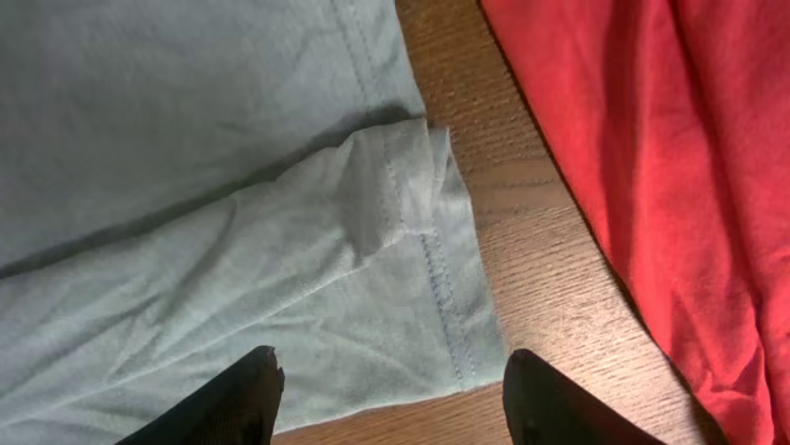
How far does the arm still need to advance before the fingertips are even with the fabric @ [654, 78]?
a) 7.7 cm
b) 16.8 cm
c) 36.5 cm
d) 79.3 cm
a
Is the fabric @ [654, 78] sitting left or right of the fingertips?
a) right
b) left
a
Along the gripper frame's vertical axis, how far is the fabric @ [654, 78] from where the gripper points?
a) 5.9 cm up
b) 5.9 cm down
a
